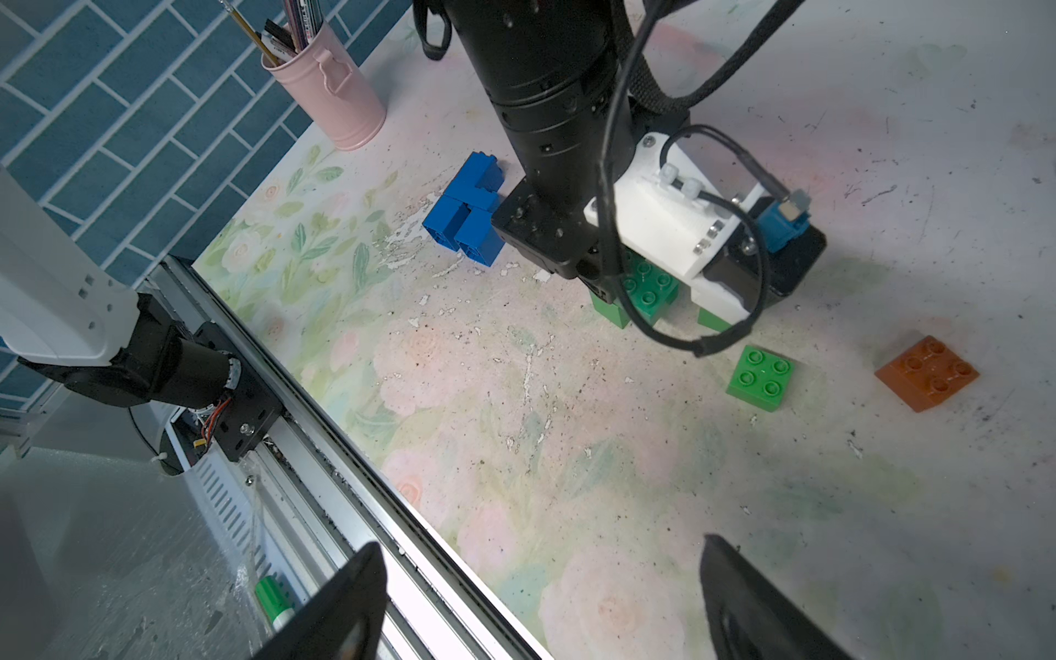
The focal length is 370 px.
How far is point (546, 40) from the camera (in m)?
0.129
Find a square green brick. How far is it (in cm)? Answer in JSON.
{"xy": [764, 372], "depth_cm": 25.5}
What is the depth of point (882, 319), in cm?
25.8
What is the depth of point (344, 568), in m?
0.081
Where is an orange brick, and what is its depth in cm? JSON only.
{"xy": [925, 374], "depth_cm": 22.6}
